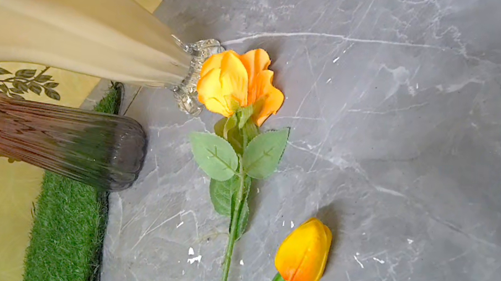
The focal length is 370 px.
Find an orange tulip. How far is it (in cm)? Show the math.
Position in the image: (301, 257)
Opposite edges: (285, 239), (325, 266)
Size in pixels = √((325 − 285)² + (266 − 239)²) = 48 px
Actual size ≈ 3.1 cm
Depth = focal length × actual size / size in pixels = 370 × 3.1 / 48 = 23.9 cm
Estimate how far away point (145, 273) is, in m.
0.418
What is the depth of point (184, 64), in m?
0.426
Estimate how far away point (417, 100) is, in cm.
25.2
